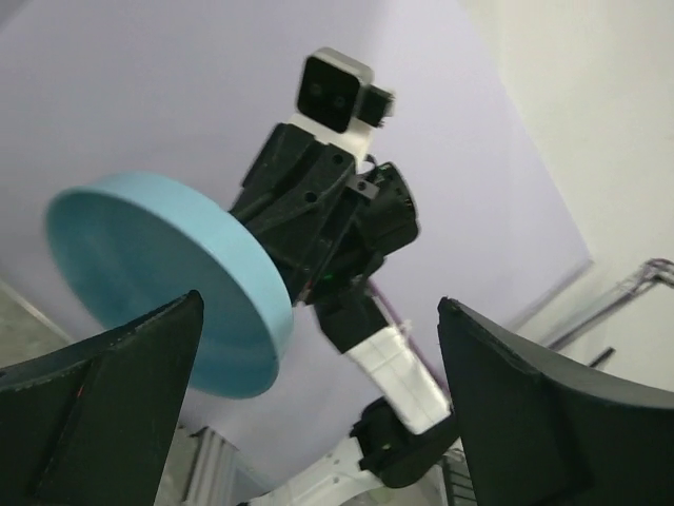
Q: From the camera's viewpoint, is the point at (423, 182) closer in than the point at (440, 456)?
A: no
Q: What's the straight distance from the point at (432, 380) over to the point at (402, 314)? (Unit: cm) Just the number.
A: 36.2
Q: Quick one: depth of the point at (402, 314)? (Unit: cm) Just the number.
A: 83.5
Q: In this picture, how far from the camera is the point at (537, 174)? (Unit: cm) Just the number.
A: 76.9
